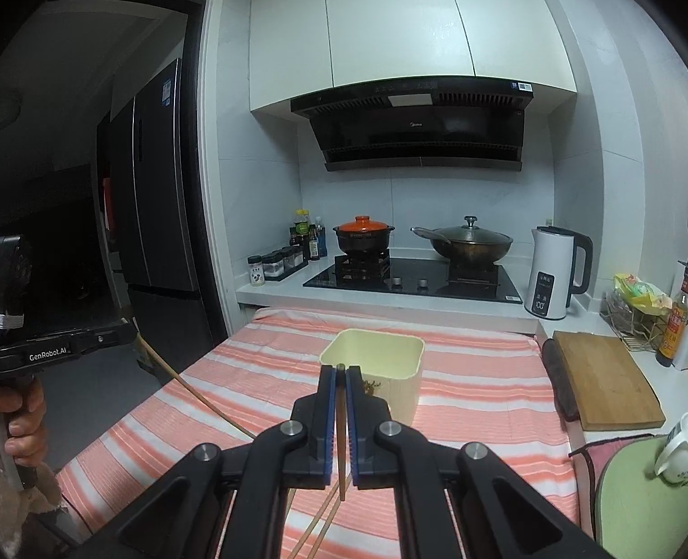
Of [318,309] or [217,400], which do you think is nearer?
[217,400]

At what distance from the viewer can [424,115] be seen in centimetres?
92.5

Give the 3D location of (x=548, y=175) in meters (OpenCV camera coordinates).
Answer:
(0.926, -0.490, 0.942)

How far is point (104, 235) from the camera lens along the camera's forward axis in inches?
75.76

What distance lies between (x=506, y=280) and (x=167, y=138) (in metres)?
1.441

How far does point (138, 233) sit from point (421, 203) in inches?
56.32

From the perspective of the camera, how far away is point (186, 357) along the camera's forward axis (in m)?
1.233

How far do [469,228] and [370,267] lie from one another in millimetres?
407

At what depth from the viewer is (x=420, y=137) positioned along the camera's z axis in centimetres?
99.6

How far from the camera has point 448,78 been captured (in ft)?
2.295

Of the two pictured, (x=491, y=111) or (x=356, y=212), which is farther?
(x=356, y=212)

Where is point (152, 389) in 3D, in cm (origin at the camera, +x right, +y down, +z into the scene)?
(-139.8, 77.8, 155.3)

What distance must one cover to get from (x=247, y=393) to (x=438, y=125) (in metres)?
1.111

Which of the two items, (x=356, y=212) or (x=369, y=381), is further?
(x=356, y=212)

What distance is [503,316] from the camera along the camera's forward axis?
672 millimetres

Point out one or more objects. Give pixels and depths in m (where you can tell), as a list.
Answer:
- wooden cutting board [606,380]
- white kettle [554,271]: 0.583 m
- green mat [638,497]
- cream square container [375,353]: 0.528 m

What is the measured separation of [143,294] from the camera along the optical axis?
4.165 feet

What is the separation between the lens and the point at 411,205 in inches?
49.28
